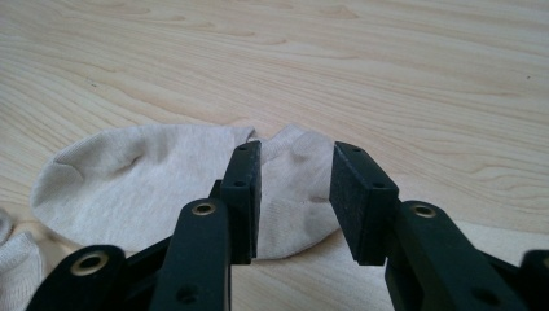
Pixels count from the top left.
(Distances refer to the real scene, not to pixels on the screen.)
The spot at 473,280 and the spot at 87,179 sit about 198 mm from each other.
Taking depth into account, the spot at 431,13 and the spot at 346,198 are 254 mm apart.
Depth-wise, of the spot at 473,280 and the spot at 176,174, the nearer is the spot at 473,280.
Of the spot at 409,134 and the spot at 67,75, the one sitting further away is the spot at 67,75.
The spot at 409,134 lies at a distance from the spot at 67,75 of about 281 mm.
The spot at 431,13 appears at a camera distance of 257 mm.
